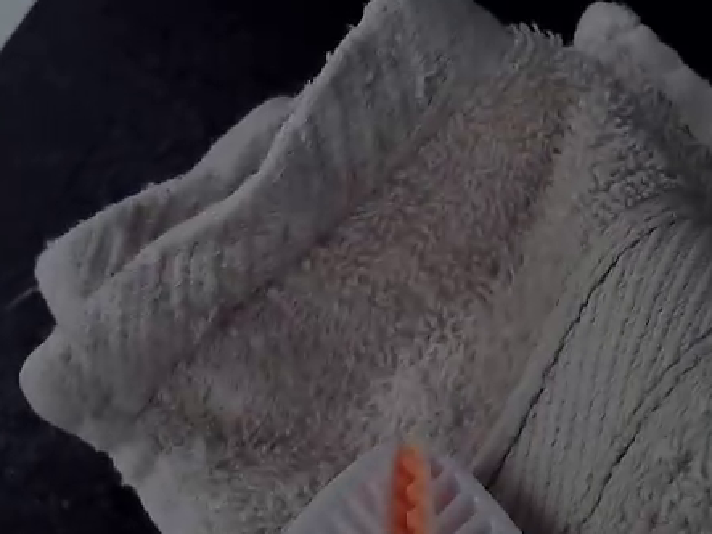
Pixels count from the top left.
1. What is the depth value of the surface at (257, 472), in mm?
143 mm
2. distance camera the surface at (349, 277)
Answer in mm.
150 mm
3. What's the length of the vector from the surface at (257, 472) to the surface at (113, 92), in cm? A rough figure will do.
20 cm
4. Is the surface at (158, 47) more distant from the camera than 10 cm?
yes
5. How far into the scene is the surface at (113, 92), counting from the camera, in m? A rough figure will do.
0.31 m
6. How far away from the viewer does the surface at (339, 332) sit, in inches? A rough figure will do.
6 in
